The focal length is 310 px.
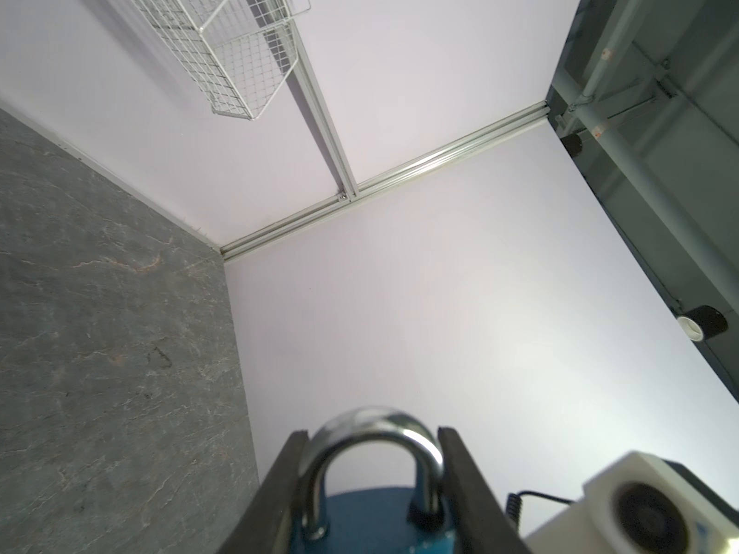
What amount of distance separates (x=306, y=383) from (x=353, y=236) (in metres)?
0.367

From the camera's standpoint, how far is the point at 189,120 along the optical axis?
1.788 feet

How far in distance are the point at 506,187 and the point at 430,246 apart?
0.246 m

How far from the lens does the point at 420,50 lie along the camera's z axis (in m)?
0.573

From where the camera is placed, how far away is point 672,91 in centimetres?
237.1

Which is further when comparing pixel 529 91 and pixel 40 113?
pixel 529 91

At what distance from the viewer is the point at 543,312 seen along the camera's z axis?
708mm

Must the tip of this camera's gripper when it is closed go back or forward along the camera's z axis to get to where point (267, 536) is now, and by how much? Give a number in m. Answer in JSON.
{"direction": "back", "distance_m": 0.035}

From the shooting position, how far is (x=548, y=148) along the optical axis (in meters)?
0.814

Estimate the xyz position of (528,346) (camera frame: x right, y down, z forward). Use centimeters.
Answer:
(35.1, 14.4, 69.3)

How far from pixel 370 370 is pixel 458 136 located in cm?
60.1

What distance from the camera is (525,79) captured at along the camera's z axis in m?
0.733

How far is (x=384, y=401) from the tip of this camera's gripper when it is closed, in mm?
646

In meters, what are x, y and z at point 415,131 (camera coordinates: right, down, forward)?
(0.111, -0.328, 0.748)

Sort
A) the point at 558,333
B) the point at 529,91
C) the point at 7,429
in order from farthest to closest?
the point at 529,91 → the point at 558,333 → the point at 7,429

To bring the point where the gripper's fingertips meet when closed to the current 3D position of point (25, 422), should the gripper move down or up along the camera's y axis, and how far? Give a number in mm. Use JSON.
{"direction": "down", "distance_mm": 87}

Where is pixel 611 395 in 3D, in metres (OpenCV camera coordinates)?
(0.494, 0.226, 0.643)

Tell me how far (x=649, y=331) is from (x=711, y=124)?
102.90 inches

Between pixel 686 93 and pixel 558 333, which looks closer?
pixel 558 333

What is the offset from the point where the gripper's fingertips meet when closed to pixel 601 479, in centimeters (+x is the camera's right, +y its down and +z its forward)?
(9.3, 2.5, 2.9)

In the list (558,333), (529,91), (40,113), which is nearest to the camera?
(40,113)

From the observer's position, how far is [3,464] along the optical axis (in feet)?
0.935

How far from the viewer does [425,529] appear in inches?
2.81

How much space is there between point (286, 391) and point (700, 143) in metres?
3.256

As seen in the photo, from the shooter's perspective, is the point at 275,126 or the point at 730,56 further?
the point at 730,56

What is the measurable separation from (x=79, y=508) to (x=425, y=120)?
824 mm

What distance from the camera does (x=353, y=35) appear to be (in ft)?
1.669
